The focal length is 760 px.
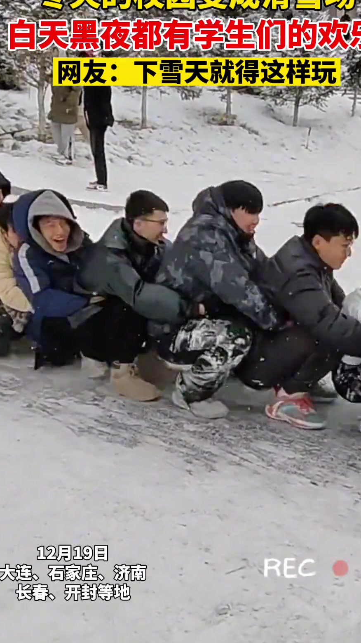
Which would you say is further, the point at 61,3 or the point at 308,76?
the point at 308,76

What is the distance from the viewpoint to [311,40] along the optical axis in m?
6.44

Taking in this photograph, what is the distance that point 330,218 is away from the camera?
6.91 feet

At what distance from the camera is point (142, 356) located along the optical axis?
8.56 feet

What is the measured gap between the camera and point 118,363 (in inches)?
96.1

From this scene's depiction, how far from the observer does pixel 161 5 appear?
3632 mm

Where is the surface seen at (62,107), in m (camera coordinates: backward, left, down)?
(-6.95, 1.08, -1.94)

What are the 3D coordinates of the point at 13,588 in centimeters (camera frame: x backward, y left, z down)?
(-155, 34, 54)

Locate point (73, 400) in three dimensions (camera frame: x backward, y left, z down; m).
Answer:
(-2.43, 0.34, 0.25)

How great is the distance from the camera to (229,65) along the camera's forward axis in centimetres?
701

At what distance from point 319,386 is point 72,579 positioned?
114 centimetres

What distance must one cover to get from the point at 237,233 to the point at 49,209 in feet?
2.03

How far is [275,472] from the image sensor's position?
6.50 feet

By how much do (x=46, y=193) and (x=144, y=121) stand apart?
6.88 meters

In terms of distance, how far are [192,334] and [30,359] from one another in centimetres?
82

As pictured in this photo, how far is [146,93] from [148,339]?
810 cm

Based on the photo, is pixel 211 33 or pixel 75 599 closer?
pixel 75 599

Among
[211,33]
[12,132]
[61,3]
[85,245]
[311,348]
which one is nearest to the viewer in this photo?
[311,348]

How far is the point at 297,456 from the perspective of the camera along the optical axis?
2.07 meters

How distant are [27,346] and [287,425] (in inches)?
45.5

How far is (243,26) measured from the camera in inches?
266

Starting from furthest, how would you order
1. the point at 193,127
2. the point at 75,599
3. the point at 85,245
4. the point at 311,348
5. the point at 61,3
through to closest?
the point at 193,127, the point at 61,3, the point at 85,245, the point at 311,348, the point at 75,599

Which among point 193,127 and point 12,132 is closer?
point 12,132
